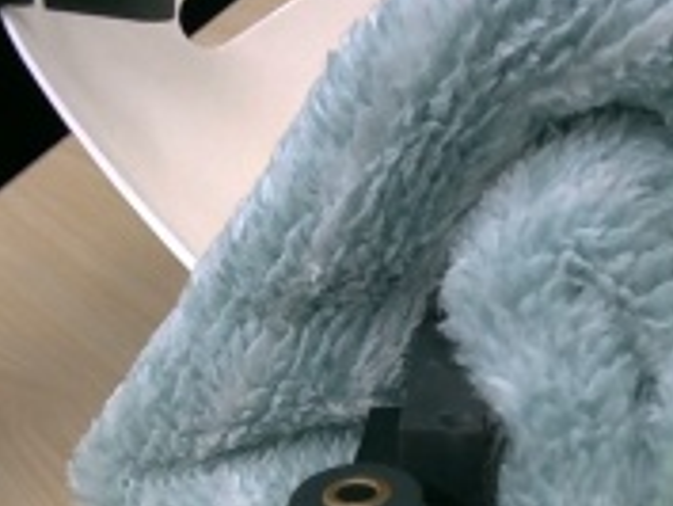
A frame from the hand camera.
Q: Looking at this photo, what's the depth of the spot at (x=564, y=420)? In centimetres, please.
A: 7.1 centimetres
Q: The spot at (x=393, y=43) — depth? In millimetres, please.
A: 71 millimetres
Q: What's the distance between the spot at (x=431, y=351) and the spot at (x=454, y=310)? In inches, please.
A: 0.2 inches
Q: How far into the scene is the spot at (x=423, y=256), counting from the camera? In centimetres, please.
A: 8.2 centimetres
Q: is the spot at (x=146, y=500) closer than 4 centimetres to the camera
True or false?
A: false
